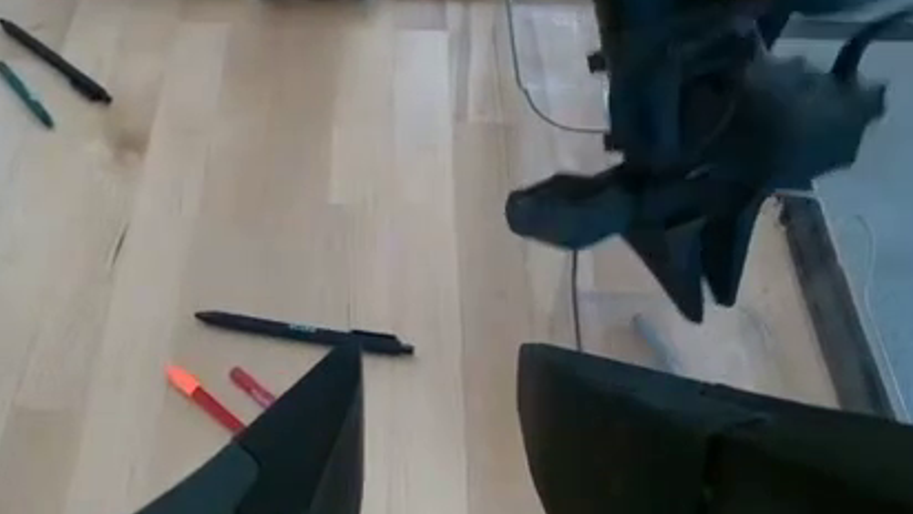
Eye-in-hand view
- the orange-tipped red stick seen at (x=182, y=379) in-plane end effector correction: left by 13.5 centimetres / down by 17.8 centimetres
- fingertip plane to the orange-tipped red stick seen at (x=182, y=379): 30.1 centimetres
